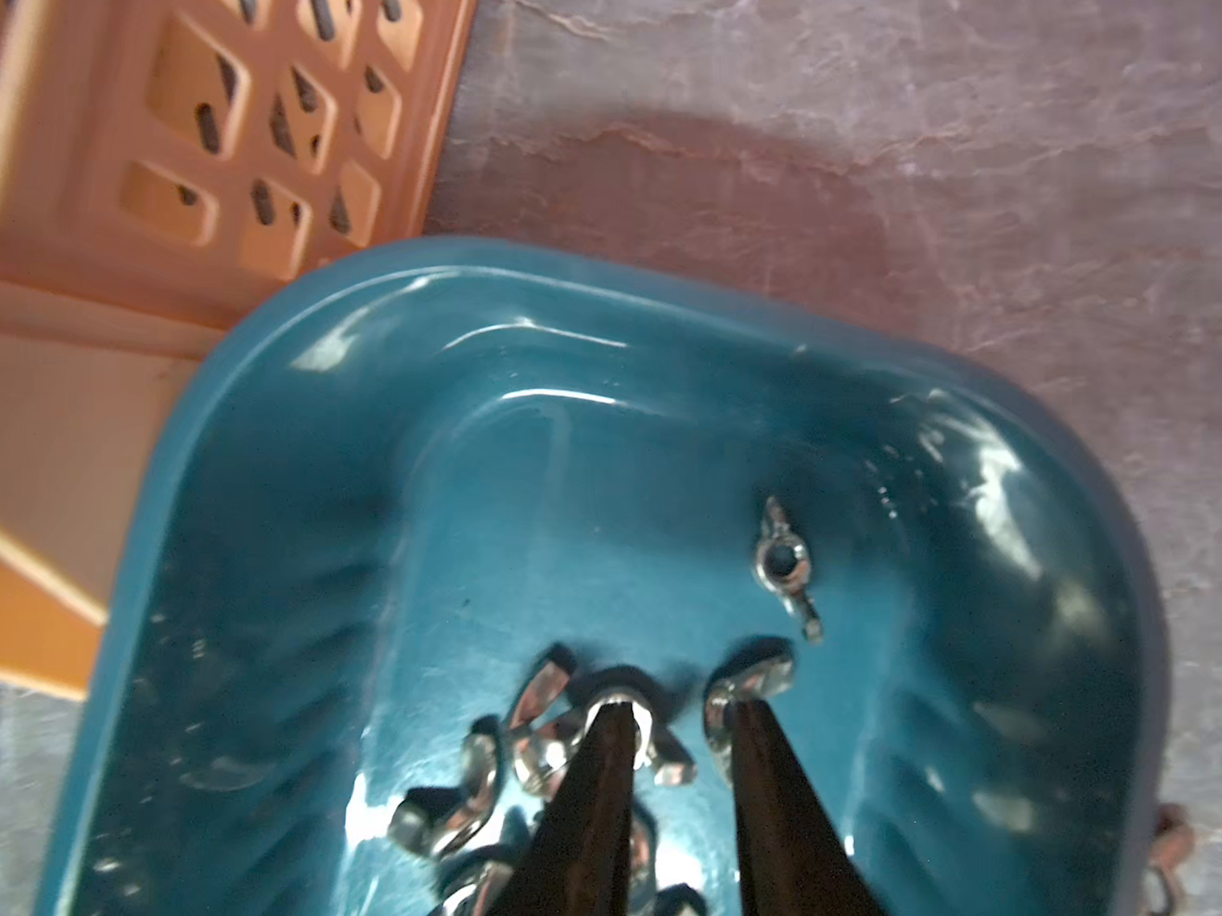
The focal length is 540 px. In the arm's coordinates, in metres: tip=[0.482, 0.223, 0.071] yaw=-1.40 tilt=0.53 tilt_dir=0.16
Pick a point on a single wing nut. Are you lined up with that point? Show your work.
Single wing nut: pixel (781, 566)
Spot straight below the gripper: (677, 643)
Error right in the picture ≈ 0.028 m
Error up in the picture ≈ 0.020 m
Picture right, in the arm's axes = (cos(yaw), sin(yaw)) = (cos(-1.40), sin(-1.40)) = (0.170, -0.985)
Picture up, in the arm's axes = (-sin(yaw), cos(yaw)) = (0.985, 0.170)
Move = error right * picture right + error up * picture up = 0.028 * (0.170, -0.985) + 0.020 * (0.985, 0.170) = (0.024, -0.024) m
Target = tip + move = (0.482, 0.223) + (0.024, -0.024) = (0.506, 0.199) m
Distance to move = sqrt(0.024^2 + (-0.024)^2) = 0.034 m
Lined up (within 0.02 m)? 0.034 >= 0.02, so no
